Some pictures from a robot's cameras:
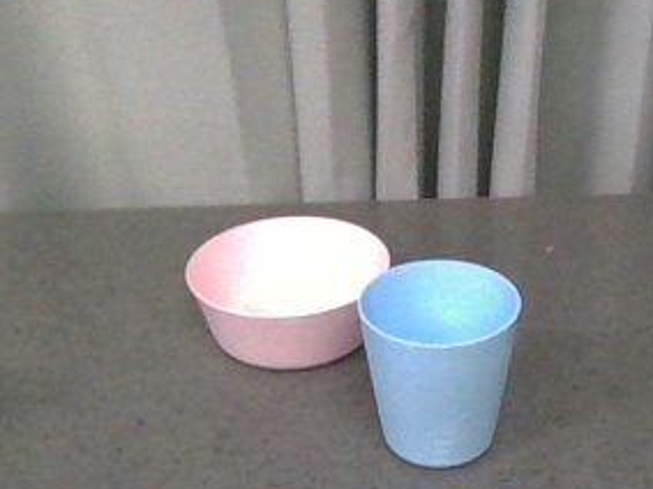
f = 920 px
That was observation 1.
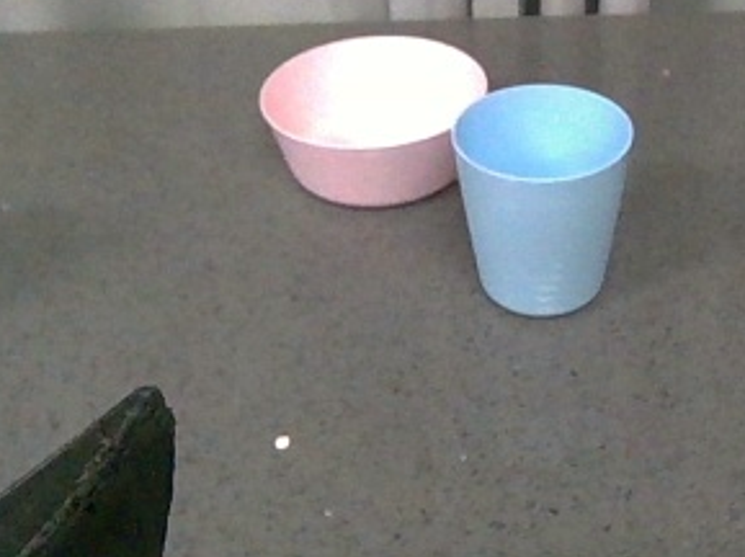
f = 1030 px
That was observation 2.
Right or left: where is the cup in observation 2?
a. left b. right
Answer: b
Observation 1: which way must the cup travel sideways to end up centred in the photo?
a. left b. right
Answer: a
